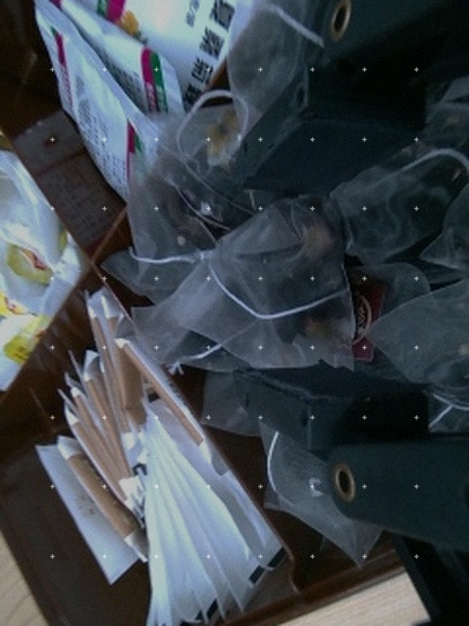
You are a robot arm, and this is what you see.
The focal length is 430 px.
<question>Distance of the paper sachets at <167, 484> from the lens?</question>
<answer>5.7 in.</answer>
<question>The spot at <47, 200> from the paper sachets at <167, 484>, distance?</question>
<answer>4.5 in.</answer>
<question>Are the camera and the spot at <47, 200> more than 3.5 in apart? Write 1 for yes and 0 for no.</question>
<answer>1</answer>
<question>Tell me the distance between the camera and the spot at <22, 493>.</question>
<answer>7.9 in.</answer>
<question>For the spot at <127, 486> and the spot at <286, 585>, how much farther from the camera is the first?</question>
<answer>2.3 in.</answer>
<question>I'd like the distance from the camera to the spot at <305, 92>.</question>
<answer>2.6 in.</answer>
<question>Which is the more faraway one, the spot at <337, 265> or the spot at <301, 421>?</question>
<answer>The spot at <337, 265>.</answer>
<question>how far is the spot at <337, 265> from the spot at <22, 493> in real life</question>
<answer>7.3 in.</answer>
